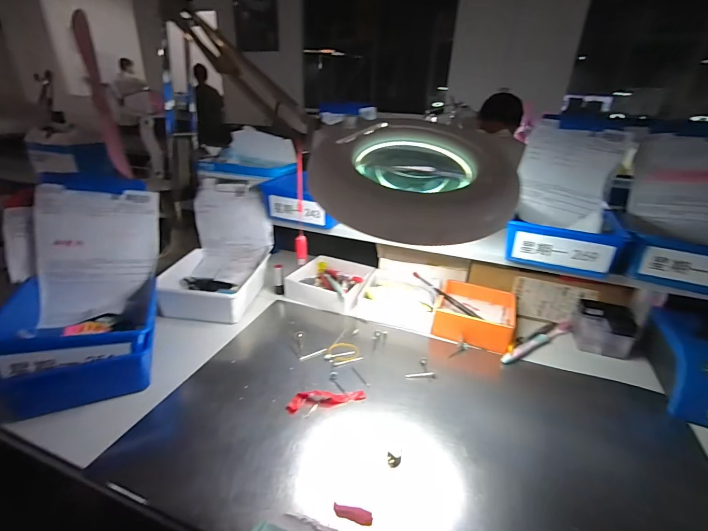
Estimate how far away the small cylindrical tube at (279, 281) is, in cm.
67.9
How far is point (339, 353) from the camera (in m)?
0.527
